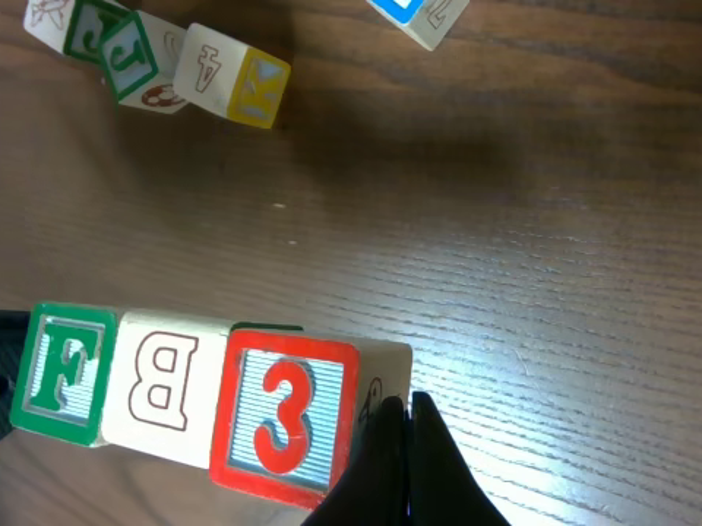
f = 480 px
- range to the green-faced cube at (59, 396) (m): 0.108
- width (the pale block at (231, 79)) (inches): 1.1
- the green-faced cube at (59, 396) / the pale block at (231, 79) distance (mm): 125
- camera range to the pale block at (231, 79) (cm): 18.1
